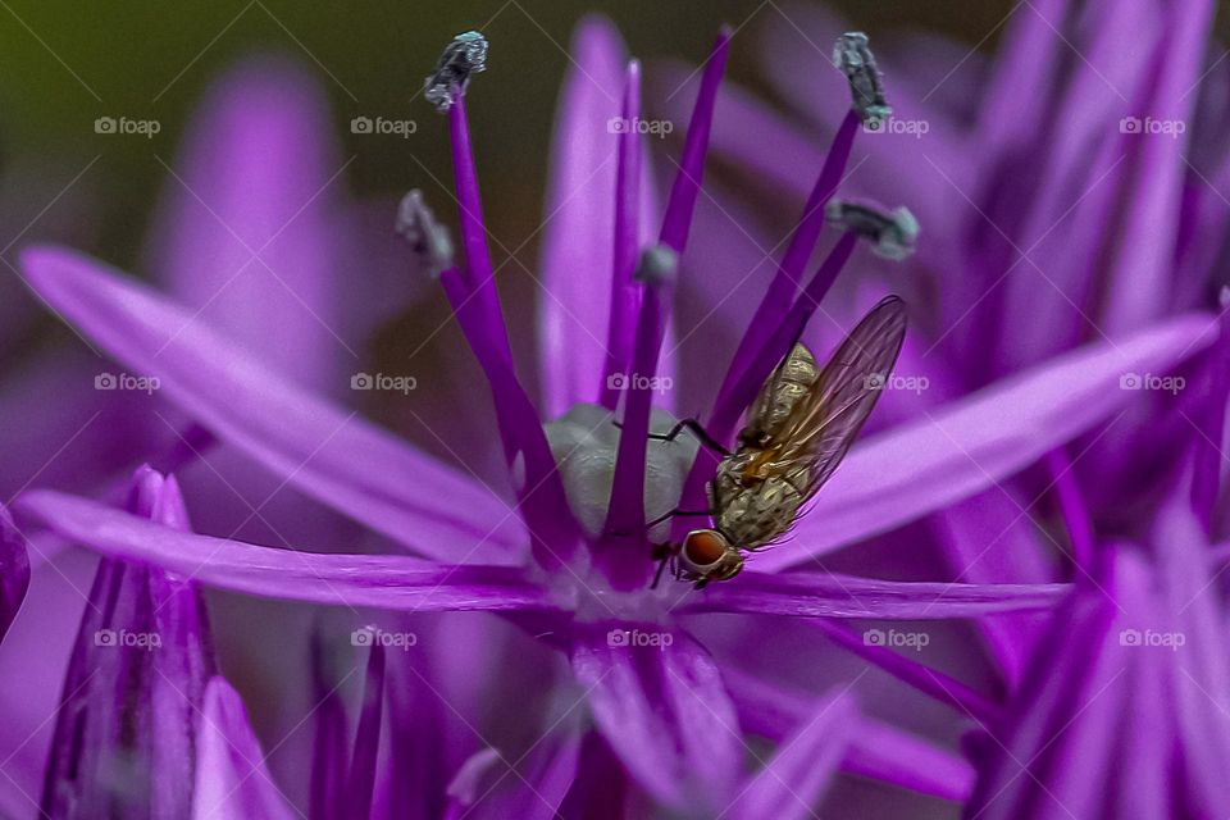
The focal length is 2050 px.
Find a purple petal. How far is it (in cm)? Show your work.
Pixel: (287, 564)
Opposite edges: (18, 506), (552, 606)
Apparent size = sqrt((552 - 18)^2 + (606 - 506)^2) = 543 px
Physical size ≈ 1.0 cm
Depth = focal length * physical size / apparent size = 2050 * 1.0 / 543 = 3.8 cm
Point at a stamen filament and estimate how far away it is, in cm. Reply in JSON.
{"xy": [625, 245], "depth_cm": 4.1}
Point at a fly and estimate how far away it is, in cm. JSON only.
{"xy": [789, 445], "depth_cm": 3.9}
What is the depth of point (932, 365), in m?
0.042
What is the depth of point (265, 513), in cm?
4.1
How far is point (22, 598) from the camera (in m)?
0.040
